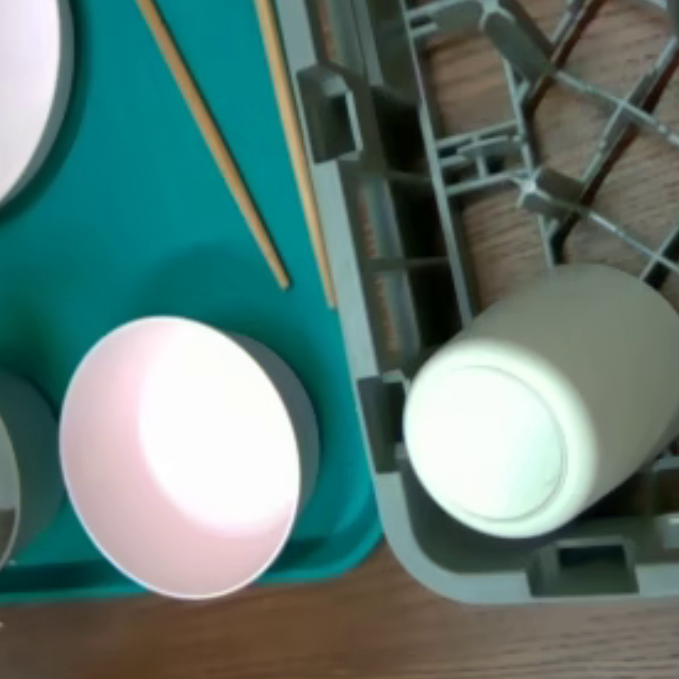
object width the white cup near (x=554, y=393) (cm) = 5.7
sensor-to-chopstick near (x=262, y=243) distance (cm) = 35.9
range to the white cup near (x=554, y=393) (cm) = 20.2
